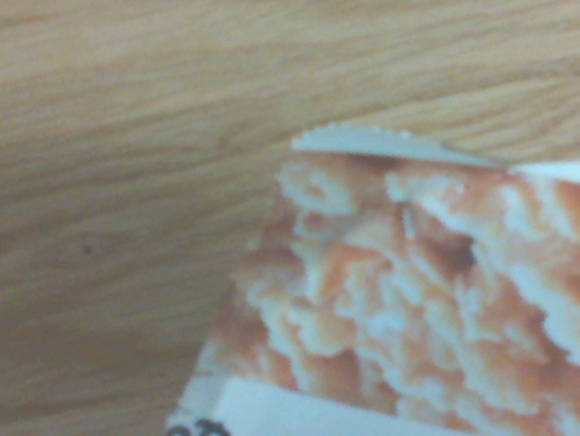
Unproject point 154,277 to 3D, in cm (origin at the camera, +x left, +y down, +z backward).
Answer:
(2.5, 1.1, -21.7)

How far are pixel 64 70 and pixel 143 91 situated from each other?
0.055 ft

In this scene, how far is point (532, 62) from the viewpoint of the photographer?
240 millimetres

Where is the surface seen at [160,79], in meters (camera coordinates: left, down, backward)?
(0.027, -0.028, -0.235)

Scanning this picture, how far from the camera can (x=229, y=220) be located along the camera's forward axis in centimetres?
22.2

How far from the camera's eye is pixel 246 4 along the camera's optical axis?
24.4cm

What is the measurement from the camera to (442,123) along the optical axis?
0.233m

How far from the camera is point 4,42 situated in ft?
0.780

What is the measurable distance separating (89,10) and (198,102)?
3.2 cm

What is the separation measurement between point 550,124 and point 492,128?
1.2cm

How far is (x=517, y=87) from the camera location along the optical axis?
237 millimetres

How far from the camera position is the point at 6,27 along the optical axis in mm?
239

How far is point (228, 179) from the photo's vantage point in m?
0.226

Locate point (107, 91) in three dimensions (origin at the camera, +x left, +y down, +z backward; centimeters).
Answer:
(3.7, -2.6, -23.4)

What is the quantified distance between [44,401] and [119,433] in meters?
0.015

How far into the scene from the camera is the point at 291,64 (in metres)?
0.238
